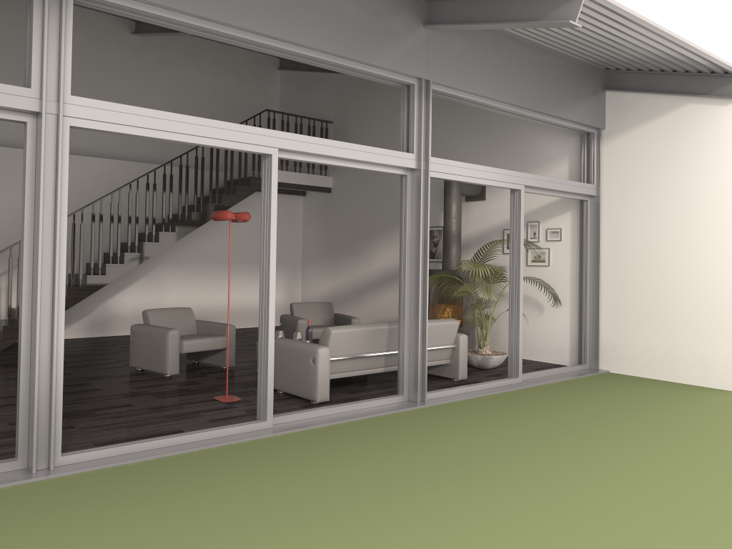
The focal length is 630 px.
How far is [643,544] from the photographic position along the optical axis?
304cm

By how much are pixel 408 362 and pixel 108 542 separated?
3.47 meters

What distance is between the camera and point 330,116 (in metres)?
12.6

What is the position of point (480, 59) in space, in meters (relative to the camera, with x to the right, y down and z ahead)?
(1.17, -1.95, 6.50)

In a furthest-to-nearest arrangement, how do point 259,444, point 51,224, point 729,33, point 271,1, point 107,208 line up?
1. point 107,208
2. point 729,33
3. point 271,1
4. point 259,444
5. point 51,224

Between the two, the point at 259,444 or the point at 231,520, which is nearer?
the point at 231,520

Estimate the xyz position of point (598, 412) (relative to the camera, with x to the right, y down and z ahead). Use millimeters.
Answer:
(2122, 1478, 5776)

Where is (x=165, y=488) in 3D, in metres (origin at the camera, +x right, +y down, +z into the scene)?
(-1.16, 1.38, 3.67)

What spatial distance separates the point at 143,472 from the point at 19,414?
2.74 feet

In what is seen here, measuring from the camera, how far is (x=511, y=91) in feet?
22.4

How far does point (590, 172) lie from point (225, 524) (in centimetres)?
648

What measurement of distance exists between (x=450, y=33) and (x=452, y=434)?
379 centimetres

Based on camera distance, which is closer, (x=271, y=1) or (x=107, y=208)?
(x=271, y=1)

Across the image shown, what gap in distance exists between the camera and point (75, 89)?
1134cm

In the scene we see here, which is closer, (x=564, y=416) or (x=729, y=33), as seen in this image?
(x=564, y=416)

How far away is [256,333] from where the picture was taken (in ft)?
37.7

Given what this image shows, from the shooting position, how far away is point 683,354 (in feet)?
23.8

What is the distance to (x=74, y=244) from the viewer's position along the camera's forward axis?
945 centimetres

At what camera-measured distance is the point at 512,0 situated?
526 centimetres

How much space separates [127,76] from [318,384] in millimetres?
8601

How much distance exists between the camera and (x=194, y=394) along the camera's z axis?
6.21 m

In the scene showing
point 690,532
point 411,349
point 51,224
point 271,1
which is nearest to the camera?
point 690,532

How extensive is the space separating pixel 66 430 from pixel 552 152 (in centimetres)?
674
